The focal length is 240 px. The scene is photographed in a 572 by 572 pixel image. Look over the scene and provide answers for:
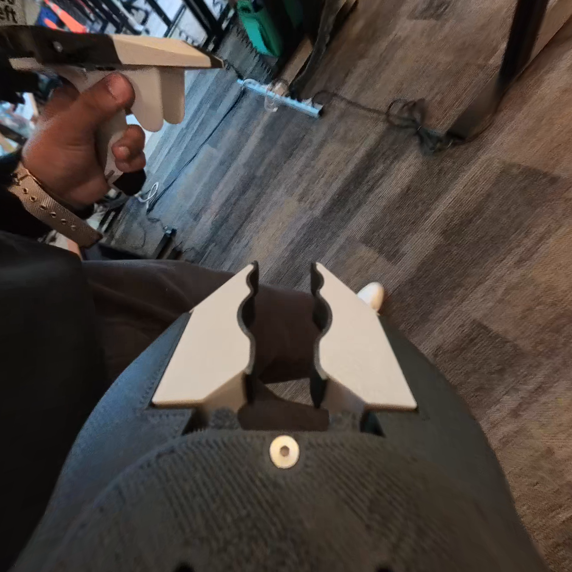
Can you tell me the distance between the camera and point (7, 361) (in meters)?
0.14

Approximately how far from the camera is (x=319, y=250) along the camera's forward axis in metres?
1.16

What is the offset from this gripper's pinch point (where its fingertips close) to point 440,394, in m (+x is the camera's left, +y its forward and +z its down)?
(-0.042, -0.087, 0.044)

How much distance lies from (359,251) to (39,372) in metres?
1.05

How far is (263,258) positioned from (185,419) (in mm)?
1293

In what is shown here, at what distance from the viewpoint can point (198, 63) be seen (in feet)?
0.61

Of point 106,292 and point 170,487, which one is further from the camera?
point 106,292

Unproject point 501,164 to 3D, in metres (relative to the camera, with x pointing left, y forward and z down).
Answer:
(-0.767, 0.855, -0.431)

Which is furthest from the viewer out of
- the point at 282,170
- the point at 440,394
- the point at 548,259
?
the point at 282,170

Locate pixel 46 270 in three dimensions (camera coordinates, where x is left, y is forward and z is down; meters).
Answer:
(0.181, 0.181, -0.012)

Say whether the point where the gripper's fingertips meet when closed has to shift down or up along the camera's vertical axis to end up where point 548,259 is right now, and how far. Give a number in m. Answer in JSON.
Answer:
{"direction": "up", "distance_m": 0.068}

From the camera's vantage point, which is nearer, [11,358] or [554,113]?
[11,358]

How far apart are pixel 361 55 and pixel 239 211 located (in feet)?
3.48

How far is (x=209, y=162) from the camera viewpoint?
5.940 feet

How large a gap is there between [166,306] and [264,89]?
187.2cm

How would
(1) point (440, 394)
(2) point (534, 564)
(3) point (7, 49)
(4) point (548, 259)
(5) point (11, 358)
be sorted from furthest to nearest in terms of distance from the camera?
(4) point (548, 259), (3) point (7, 49), (5) point (11, 358), (1) point (440, 394), (2) point (534, 564)

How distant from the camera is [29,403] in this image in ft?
0.43

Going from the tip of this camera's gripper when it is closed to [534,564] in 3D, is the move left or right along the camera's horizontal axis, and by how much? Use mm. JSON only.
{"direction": "right", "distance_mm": 41}

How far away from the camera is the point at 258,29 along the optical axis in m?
1.49

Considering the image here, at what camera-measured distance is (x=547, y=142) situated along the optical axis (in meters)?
0.80

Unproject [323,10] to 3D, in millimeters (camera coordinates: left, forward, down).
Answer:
(-216, 1400, -1608)

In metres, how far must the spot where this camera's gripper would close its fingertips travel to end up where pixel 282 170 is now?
1.42

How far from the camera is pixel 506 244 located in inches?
31.47

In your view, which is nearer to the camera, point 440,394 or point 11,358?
point 440,394

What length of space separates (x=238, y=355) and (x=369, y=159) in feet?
4.22

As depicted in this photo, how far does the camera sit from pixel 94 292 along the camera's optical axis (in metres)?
0.21

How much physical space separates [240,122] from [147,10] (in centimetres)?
366.7
